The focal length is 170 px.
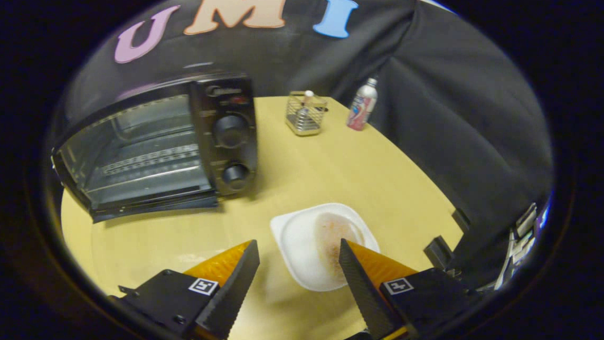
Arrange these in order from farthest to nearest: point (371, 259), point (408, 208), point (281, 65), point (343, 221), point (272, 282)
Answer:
point (281, 65)
point (408, 208)
point (343, 221)
point (272, 282)
point (371, 259)

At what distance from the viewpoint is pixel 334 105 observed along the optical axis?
0.66 meters

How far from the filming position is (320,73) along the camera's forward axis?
61.7cm

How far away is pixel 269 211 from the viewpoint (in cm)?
23.8

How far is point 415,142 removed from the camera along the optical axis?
0.73m

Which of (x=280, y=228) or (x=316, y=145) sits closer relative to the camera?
(x=280, y=228)

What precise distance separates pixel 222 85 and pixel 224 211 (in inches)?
7.29

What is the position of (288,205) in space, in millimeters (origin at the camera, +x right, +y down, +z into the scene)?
(-21, 60, 253)

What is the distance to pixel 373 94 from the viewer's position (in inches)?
16.13

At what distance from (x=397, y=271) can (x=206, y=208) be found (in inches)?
9.53

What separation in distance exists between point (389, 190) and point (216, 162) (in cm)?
31.8

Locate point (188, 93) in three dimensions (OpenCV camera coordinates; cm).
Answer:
(-9.7, -7.6, 10.9)

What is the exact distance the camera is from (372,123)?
0.91 meters

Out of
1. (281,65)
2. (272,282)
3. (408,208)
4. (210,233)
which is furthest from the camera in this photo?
(281,65)

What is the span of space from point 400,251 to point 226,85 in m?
0.34

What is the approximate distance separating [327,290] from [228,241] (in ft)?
0.46

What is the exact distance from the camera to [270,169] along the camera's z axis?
1.002 feet

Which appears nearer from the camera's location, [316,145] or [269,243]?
[269,243]

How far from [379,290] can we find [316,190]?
23.0 centimetres

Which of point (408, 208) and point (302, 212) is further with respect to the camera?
point (408, 208)

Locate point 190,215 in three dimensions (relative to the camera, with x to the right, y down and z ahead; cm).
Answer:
(-15.8, 7.2, 20.1)

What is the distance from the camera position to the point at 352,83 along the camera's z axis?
713 millimetres

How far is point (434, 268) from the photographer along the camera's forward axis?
60 mm
